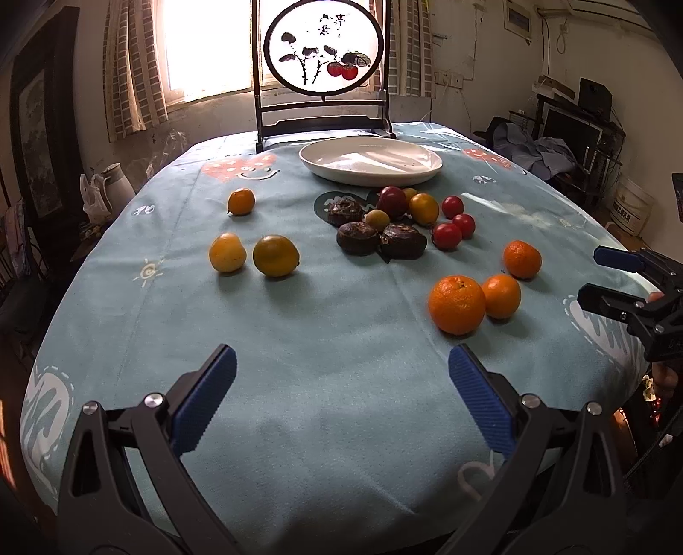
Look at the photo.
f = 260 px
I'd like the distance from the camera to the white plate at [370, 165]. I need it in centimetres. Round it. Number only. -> 45
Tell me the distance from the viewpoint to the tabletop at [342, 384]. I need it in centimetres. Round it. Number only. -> 16
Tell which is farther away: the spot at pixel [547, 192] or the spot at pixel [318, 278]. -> spot at pixel [547, 192]
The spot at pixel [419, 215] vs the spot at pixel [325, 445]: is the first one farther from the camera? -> Yes.
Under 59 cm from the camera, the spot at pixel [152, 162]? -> No.
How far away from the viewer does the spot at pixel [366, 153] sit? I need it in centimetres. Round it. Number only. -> 51
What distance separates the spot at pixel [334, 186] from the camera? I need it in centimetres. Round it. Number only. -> 38
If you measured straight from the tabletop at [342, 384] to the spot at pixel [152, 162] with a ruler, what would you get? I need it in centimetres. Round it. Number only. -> 130
